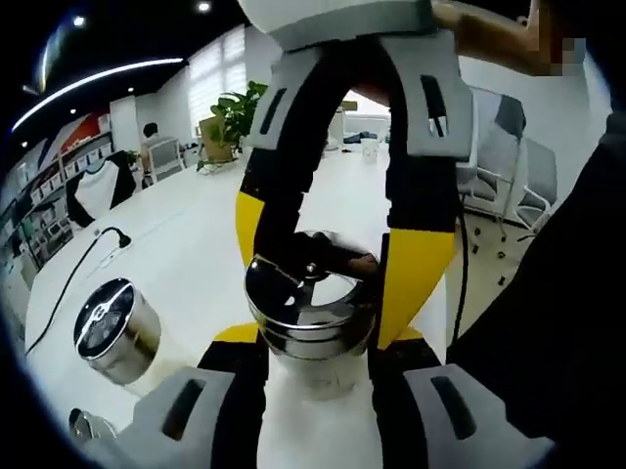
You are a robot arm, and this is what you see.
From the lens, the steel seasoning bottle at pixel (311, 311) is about 70 millimetres away.
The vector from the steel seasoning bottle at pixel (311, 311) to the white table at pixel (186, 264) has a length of 281 millimetres.
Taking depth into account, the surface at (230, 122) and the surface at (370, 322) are 901 millimetres apart.
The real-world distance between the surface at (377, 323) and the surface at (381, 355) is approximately 22 millimetres.
